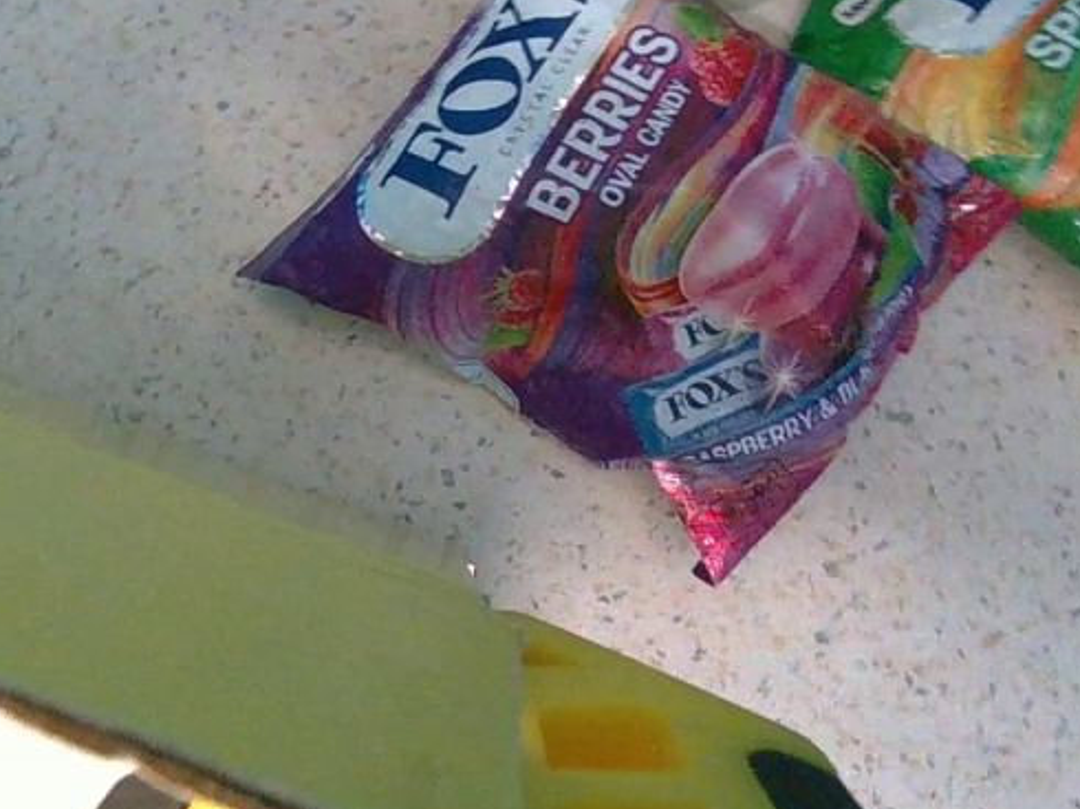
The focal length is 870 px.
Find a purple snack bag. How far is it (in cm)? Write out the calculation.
Location: (657, 232)
Edge pixels: (412, 93), (871, 394)
Apparent size = sqrt((871 - 412)^2 + (394 - 93)^2) = 549 px
Real size: about 12.8 cm
Distance = focal length * real size / apparent size = 870 * 12.8 / 549 = 20.3 cm
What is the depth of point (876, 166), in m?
0.202
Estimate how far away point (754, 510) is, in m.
0.194
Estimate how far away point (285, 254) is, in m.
0.203
